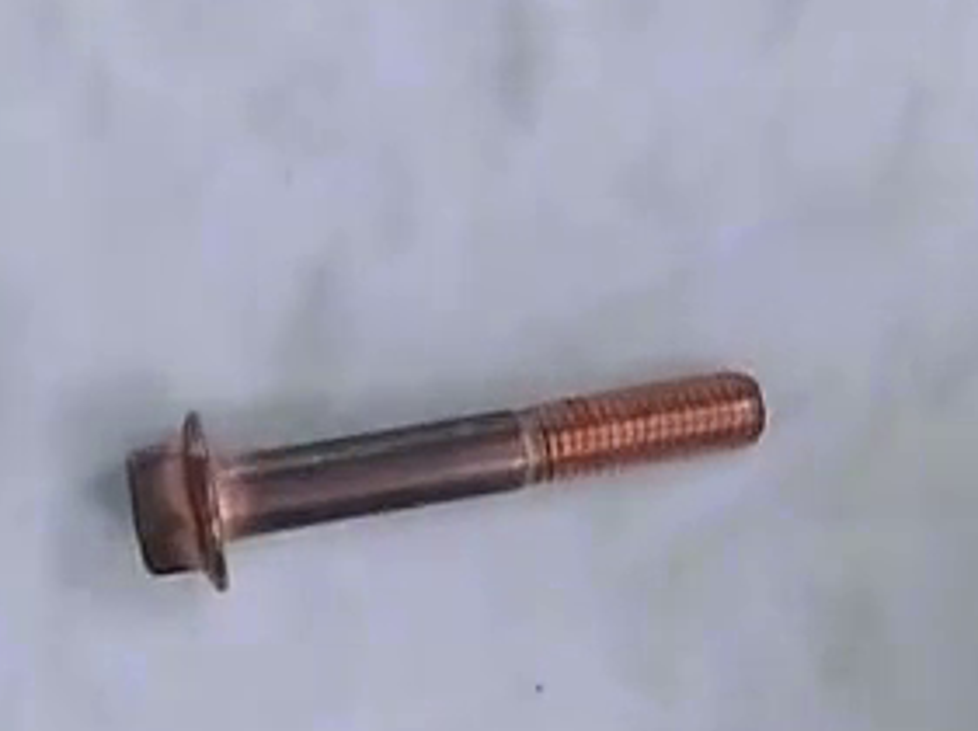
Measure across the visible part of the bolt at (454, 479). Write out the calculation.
Actual size: about 6.2 cm
Opposite edges: (132, 507), (663, 462)
Size in the image = sqrt((663 - 132)^2 + (507 - 462)^2) = 533 px
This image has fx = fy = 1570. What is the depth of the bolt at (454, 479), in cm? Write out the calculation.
Distance = focal length * actual size / size in the image = 1570 * 6.2 / 533 = 18.3 cm
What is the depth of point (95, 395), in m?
0.190
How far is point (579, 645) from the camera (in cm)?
19.6
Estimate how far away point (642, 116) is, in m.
0.185
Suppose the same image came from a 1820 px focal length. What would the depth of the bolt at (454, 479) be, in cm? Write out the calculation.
Distance = focal length * actual size / size in the image = 1820 * 6.2 / 533 = 21.2 cm
